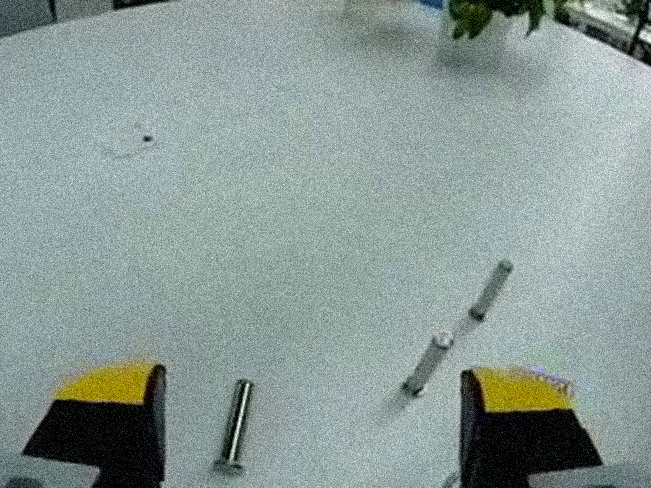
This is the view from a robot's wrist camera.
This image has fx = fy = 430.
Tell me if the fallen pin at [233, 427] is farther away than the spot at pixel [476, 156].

Nope.

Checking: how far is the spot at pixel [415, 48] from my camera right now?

0.810 m.

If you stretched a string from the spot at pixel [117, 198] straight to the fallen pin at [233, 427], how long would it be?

0.241 m.

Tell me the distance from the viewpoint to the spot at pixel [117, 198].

0.363 m.

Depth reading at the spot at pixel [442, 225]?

0.395 m.

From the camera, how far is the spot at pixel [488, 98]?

0.656 m.

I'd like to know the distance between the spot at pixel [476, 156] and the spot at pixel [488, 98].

0.217 m.

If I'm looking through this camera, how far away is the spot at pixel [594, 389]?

0.273 m.

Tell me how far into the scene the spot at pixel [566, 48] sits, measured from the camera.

1.139 m.

